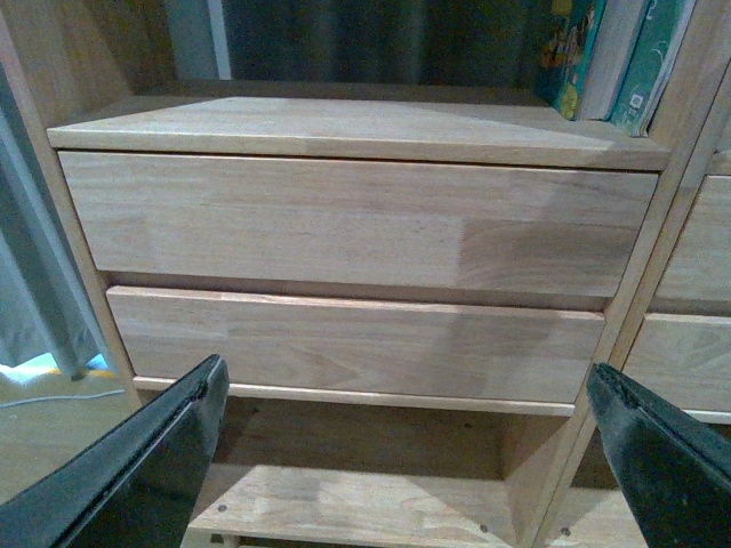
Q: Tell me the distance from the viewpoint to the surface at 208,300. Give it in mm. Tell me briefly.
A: The surface at 208,300 sits 500 millimetres from the camera.
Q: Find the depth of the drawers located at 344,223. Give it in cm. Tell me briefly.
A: Measured from the camera, the drawers located at 344,223 is 43.5 centimetres away.
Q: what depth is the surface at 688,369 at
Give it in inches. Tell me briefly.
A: Looking through the camera, the surface at 688,369 is about 19.8 inches away.
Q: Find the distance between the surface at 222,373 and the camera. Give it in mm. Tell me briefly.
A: The surface at 222,373 sits 99 millimetres from the camera.
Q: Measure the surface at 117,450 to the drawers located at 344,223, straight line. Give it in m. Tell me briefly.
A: Going straight from the surface at 117,450 to the drawers located at 344,223 covers 0.374 metres.
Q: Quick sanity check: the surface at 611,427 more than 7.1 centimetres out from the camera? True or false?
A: true
